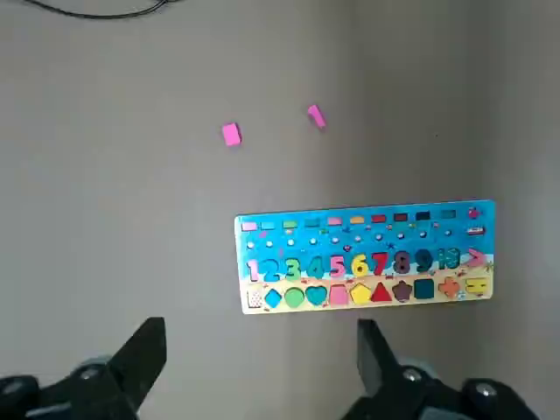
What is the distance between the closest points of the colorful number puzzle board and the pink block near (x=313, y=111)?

roughly 14 cm

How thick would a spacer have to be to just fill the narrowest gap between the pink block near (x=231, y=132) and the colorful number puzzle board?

roughly 12 cm

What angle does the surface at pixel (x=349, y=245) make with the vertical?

roughly 89 deg

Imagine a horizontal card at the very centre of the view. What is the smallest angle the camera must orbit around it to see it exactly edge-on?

roughly 83 deg

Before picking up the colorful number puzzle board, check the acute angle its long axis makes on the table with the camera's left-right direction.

roughly 4 deg

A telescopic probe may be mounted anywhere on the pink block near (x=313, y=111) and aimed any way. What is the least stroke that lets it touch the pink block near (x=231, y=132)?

roughly 11 cm

